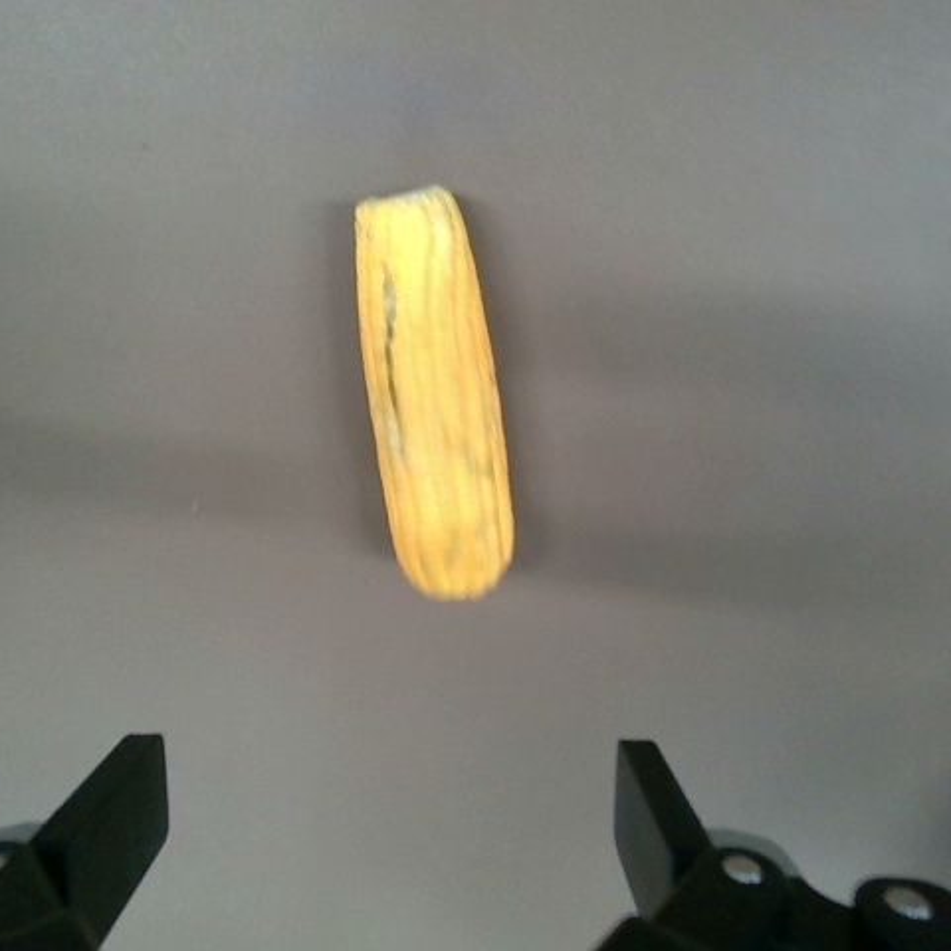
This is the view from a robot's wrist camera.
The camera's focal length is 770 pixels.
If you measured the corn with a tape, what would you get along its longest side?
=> around 6.1 inches
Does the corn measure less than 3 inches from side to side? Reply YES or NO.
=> YES
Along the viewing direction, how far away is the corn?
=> around 10.8 inches
